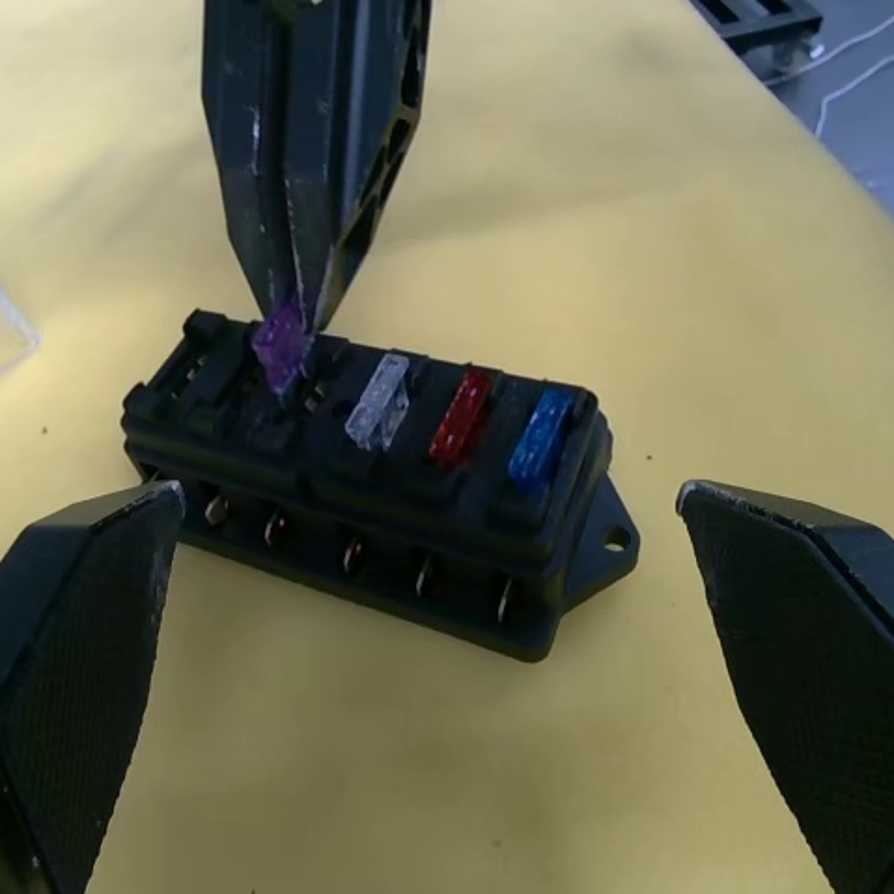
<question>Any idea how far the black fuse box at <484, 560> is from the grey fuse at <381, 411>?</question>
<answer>3.3 cm</answer>
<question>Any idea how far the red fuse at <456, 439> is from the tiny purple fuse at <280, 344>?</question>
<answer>3.6 cm</answer>
